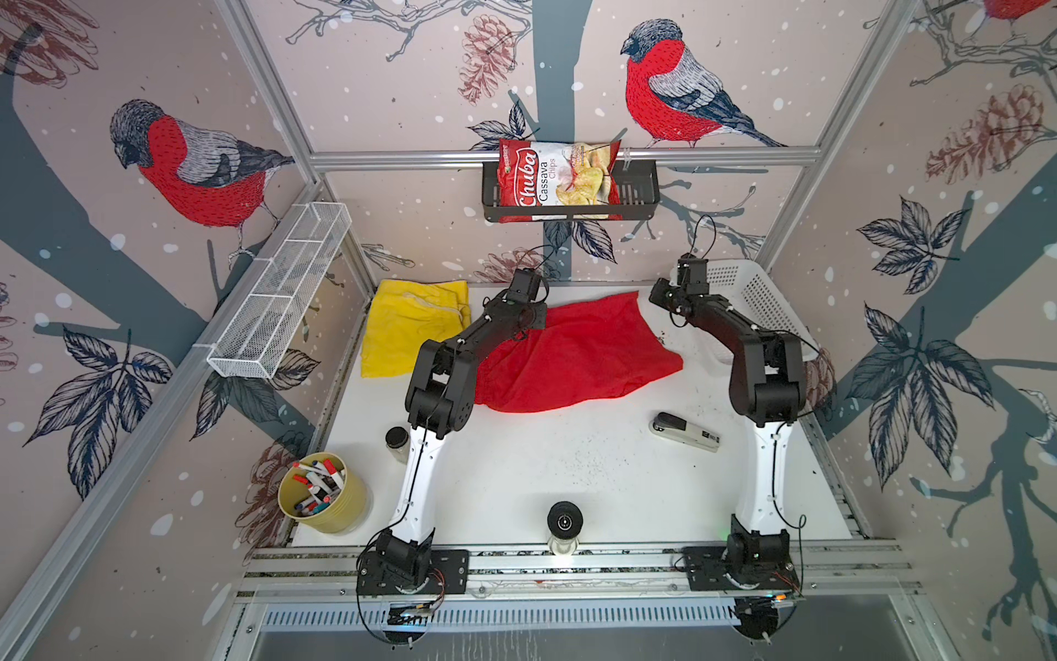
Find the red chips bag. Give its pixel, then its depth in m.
(529, 172), 0.903 m
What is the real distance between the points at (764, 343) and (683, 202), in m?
0.566
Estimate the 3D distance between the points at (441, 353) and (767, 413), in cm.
52.0
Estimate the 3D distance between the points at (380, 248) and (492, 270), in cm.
33.8
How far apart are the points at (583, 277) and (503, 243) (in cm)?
27.6
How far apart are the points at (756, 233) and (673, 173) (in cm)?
34.0
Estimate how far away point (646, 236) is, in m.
1.184
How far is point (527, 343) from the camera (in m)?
1.033
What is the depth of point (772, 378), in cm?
62.6
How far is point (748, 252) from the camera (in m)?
1.223
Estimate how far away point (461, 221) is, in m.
1.130
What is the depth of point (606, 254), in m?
1.234
